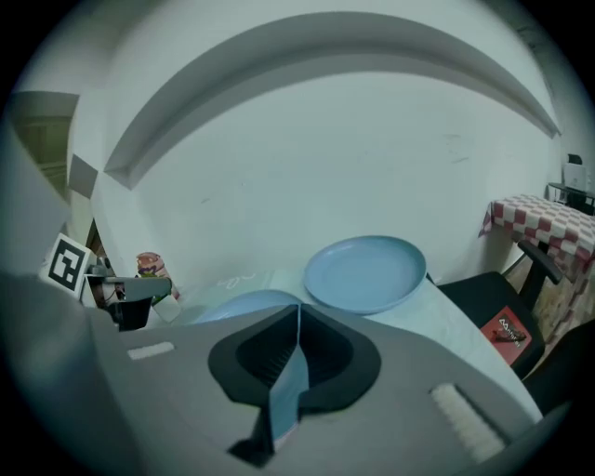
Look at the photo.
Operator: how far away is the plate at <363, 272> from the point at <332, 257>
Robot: 0.092 m
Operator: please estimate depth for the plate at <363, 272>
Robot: 0.287 m
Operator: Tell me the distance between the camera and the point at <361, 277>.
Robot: 0.278 m
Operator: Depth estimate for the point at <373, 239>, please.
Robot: 0.348 m
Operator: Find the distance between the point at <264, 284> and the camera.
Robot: 0.357 m
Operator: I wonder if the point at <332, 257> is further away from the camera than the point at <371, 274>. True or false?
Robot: true
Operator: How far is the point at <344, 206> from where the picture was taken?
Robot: 0.456 m
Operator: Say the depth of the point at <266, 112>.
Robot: 0.371 m
